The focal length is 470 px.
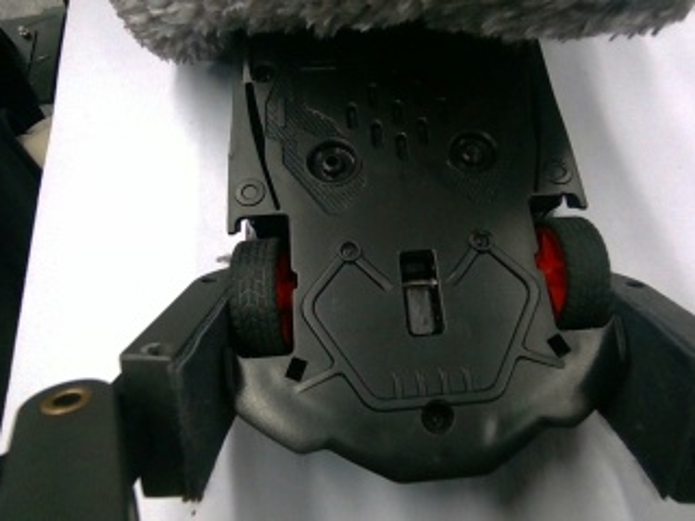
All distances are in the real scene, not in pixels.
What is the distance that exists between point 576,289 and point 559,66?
0.095 metres

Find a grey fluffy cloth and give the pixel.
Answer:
(396, 22)

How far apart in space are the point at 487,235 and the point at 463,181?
0.010 meters

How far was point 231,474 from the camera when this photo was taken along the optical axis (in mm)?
97

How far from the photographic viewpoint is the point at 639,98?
13.0cm

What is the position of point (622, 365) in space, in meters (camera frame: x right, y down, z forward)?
(0.043, 0.017, 0.072)

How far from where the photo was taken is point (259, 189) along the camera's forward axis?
81 millimetres

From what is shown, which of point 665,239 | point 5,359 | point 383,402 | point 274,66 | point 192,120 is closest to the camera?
point 383,402

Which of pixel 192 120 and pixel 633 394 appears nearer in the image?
pixel 633 394

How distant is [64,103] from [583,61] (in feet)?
0.523

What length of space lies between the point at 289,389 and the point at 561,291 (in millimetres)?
45

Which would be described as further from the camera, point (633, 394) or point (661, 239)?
point (661, 239)

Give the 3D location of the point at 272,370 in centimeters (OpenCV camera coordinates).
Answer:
(-1.1, 1.6, 7.0)

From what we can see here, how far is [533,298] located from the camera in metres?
0.072

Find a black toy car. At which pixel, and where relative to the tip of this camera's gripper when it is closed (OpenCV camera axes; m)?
(411,291), offset (-0.003, -0.002, -0.037)

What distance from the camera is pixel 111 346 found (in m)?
0.112

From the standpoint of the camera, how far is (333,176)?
82 mm

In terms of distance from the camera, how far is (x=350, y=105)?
3.34 inches

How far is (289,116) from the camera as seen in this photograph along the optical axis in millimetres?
85
